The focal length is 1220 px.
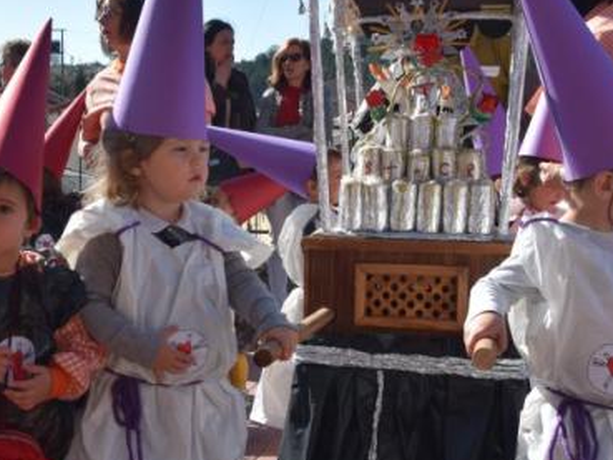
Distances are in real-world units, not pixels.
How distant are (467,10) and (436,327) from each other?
1.20 m

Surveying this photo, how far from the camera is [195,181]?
326 cm

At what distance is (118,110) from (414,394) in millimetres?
1216

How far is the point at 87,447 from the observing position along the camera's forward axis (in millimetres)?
3173

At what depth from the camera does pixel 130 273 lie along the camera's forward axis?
316cm

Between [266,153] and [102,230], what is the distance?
1.29 m

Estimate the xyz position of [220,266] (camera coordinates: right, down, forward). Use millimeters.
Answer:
(-234, 99, 3297)

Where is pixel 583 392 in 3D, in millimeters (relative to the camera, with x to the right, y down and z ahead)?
(699, 413, 3147)

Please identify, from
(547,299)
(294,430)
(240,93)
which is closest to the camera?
(547,299)

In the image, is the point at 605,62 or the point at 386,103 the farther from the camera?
the point at 386,103

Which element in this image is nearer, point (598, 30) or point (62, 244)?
point (62, 244)

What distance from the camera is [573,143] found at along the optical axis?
3154 mm

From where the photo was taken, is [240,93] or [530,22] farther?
[240,93]

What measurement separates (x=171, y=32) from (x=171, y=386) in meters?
0.93

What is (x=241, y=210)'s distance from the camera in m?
4.85

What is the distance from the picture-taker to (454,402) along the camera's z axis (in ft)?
11.9

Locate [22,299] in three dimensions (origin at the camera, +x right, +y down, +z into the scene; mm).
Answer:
(-720, 177, 3046)

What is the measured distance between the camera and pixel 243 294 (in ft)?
10.8

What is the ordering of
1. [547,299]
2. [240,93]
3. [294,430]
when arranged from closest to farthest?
[547,299]
[294,430]
[240,93]

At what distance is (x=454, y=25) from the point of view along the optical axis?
4.32 m

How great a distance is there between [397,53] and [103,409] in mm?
1618

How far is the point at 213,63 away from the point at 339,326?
167 inches

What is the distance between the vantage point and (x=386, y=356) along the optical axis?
3.64 metres
